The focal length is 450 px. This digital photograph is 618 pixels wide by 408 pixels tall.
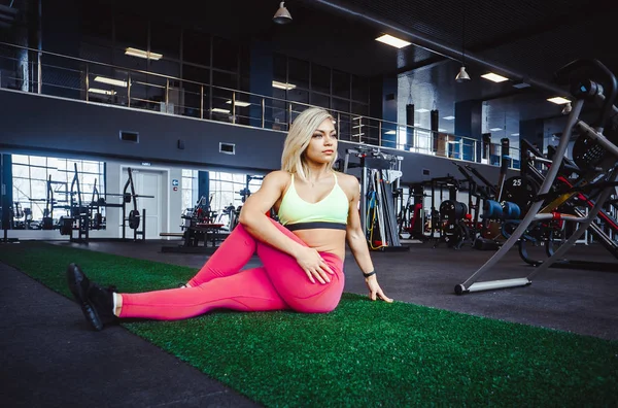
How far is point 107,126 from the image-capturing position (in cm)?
934

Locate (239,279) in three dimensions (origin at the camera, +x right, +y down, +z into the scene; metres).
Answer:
(-0.29, 0.31, 1.85)

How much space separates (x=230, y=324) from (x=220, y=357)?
0.41m

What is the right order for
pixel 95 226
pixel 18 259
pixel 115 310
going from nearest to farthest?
pixel 115 310
pixel 18 259
pixel 95 226

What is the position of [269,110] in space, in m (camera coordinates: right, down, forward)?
(-1.12, -2.63, 12.58)

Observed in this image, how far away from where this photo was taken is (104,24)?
1141 cm

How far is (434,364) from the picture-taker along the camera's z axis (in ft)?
4.26

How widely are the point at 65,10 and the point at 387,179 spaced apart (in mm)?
8067

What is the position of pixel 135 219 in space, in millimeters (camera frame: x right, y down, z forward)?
(-3464, 319, 8898)

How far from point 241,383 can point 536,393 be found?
726 millimetres

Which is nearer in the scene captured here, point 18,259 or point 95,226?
point 18,259

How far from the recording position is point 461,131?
659 inches

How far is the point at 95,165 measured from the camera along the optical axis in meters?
13.8

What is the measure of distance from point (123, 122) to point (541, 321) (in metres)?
9.33

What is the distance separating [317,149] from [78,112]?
8729 millimetres

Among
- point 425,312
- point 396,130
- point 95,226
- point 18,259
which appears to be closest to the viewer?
point 425,312

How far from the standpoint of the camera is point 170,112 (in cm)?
1074

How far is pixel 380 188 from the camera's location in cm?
683

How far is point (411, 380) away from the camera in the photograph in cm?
116

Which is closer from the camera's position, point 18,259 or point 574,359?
point 574,359

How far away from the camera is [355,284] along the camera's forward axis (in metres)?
3.23

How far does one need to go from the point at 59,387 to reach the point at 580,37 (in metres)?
13.4

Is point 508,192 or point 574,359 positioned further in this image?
point 508,192
